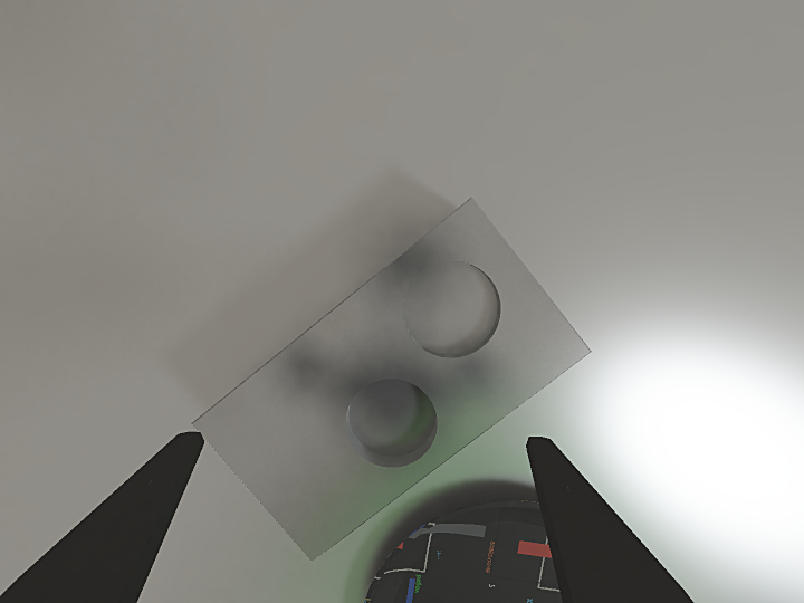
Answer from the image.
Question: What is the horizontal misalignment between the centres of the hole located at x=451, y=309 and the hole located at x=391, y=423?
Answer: 5 cm

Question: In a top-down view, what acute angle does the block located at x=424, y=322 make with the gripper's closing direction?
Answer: 39 degrees

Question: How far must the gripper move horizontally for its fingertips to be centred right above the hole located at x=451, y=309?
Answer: 4 cm

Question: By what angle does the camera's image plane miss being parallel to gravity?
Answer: 84 degrees

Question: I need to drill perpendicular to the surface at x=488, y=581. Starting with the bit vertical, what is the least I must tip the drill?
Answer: 0 degrees

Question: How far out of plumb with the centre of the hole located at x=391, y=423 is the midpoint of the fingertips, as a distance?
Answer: 2 cm

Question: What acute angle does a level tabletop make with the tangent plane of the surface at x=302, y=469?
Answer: 0 degrees

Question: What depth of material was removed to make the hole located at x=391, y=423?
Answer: 1 cm

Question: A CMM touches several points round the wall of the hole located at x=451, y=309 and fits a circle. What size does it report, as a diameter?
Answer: 4 cm

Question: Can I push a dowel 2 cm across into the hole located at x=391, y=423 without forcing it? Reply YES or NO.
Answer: YES

